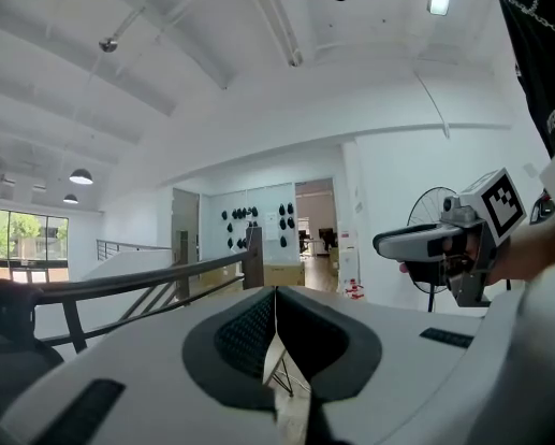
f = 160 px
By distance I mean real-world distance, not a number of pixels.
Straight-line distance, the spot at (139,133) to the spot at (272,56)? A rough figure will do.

approximately 351 centimetres

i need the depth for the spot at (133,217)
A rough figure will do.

approximately 313 centimetres

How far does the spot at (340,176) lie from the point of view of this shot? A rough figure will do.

approximately 330 centimetres

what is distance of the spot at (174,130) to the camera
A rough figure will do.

approximately 240 centimetres

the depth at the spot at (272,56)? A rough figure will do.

approximately 162 centimetres

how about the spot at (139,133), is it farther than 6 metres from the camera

no

